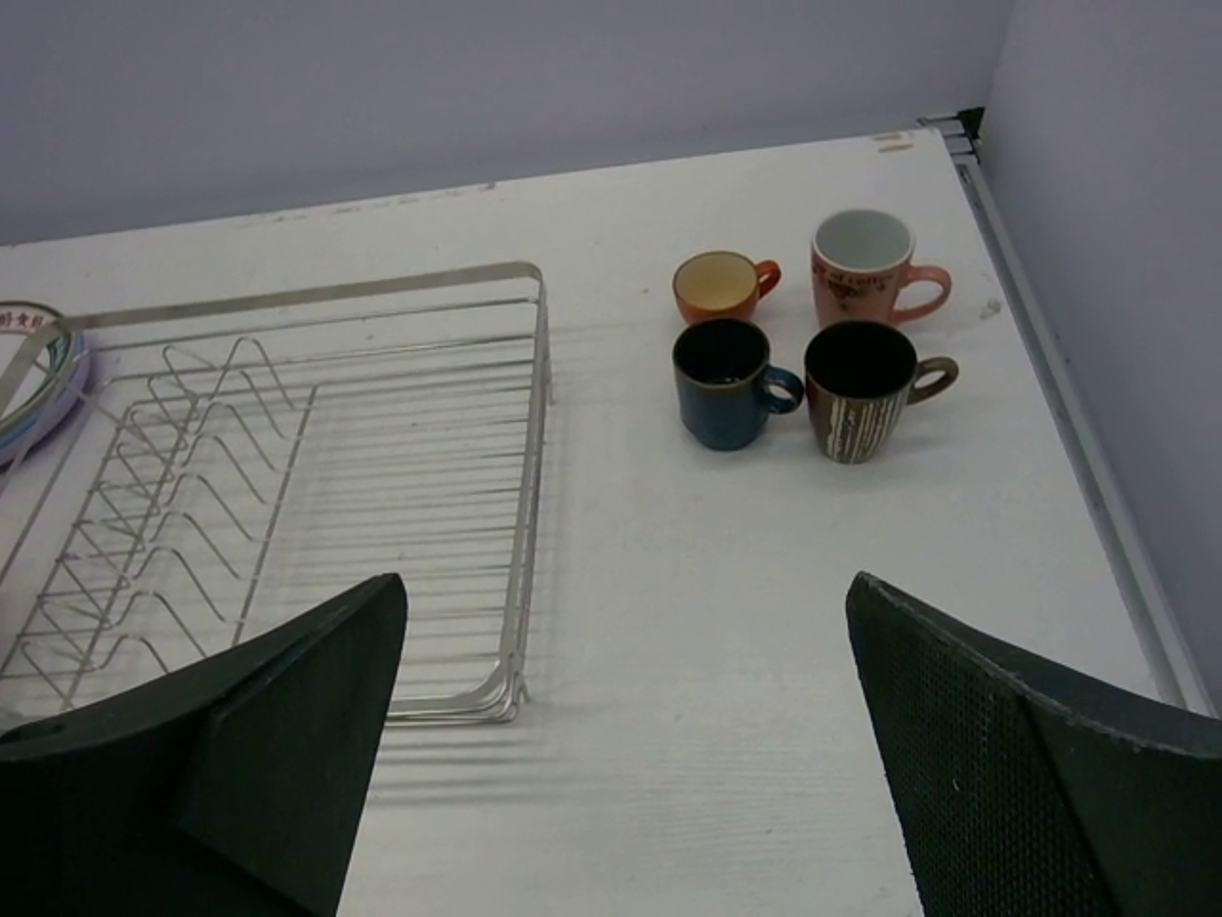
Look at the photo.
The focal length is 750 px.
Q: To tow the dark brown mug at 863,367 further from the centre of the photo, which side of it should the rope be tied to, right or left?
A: right
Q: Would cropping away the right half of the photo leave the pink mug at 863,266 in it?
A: no
